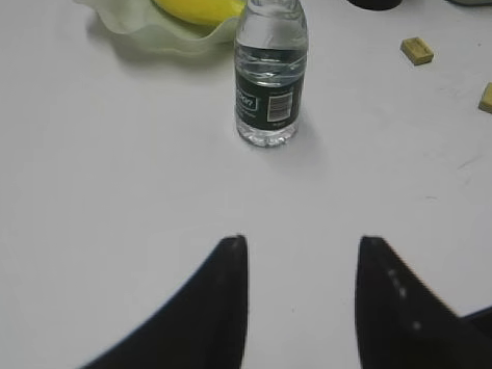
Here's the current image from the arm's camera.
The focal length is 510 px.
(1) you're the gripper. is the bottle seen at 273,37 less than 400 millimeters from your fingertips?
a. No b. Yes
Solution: b
